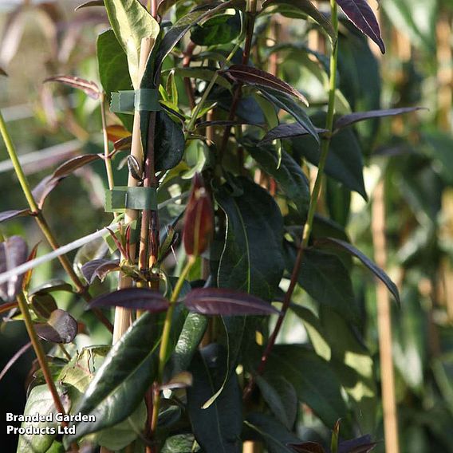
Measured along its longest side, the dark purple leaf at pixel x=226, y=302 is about 5 cm.
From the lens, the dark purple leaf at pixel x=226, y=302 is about 55 cm away.
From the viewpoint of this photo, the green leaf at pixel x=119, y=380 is 57 cm away.
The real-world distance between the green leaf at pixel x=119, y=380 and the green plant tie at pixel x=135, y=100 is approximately 17 cm.
